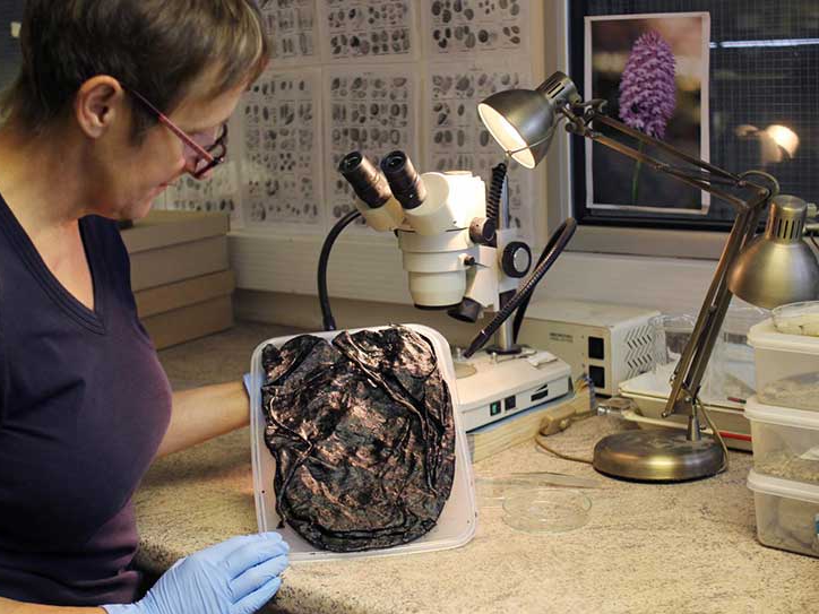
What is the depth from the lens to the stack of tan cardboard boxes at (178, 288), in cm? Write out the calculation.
Opposite edges: (171, 210), (171, 347)
Actual size across the view ≈ 31.9 cm
Size in the image = 347 - 210 = 137 px
Focal length ≈ 1120 px
Depth = focal length * actual size / size in the image = 1120 * 31.9 / 137 = 260.8 cm
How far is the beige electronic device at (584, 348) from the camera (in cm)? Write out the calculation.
Opposite edges: (518, 336), (656, 355)
Actual size across the view ≈ 24.8 cm
Size in the image = sqrt((656 - 518)^2 + (355 - 336)^2) = 139 px
Depth = focal length * actual size / size in the image = 1120 * 24.8 / 139 = 199.8 cm
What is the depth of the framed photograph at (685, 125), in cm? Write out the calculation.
Opposite edges: (646, 14), (646, 212)
Actual size across the view ≈ 36.5 cm
Size in the image = 212 - 14 = 198 px
Depth = focal length * actual size / size in the image = 1120 * 36.5 / 198 = 206.5 cm
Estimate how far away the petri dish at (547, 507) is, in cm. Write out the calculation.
Opposite edges: (502, 510), (590, 510)
Actual size across the view ≈ 12.0 cm
Size in the image = 590 - 502 = 88 px
Depth = focal length * actual size / size in the image = 1120 * 12.0 / 88 = 152.7 cm
